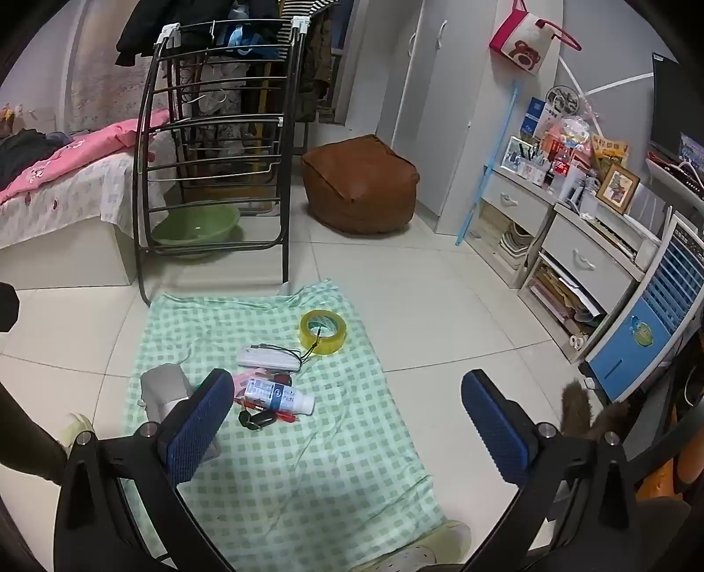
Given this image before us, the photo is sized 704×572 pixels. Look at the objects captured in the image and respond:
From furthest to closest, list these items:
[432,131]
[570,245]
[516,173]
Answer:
1. [432,131]
2. [516,173]
3. [570,245]

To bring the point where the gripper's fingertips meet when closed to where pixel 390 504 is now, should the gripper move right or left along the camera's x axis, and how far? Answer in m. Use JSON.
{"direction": "right", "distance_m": 0.078}

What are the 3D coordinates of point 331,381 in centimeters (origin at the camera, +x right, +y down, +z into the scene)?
(-2.4, 16.8, 54.2)

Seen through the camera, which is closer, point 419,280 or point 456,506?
point 456,506

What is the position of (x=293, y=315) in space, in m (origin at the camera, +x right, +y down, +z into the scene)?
(-0.121, 0.040, 0.653)

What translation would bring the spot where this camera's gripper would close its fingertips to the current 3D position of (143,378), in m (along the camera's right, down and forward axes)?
(-0.314, 0.088, 0.200)

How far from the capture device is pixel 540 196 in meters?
0.749

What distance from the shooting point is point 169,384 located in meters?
0.338

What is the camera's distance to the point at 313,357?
1.885 ft

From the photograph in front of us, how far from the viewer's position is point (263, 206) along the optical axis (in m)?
1.090

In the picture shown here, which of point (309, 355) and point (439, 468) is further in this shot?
point (309, 355)

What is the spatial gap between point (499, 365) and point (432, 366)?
0.706ft

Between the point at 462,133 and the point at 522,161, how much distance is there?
27.1 cm

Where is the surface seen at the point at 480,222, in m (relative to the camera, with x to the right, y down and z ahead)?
(0.630, -0.352, 1.116)

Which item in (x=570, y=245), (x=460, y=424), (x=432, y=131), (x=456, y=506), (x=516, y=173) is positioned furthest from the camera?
(x=432, y=131)

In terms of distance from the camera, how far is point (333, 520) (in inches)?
13.12

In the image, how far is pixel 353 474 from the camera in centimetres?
40.1

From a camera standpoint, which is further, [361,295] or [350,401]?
[361,295]

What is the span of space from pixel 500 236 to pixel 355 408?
942mm

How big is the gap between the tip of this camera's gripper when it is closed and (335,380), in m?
0.434

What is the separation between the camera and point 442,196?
1.063 m

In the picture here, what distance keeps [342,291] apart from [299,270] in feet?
0.494

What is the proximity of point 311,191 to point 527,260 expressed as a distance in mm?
871

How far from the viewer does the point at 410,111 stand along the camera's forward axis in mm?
1173

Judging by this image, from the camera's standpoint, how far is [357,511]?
1.147 feet

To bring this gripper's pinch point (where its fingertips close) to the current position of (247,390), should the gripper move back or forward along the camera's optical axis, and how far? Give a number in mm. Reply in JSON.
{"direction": "forward", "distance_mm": 300}

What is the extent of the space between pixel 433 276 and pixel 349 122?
1.396 meters
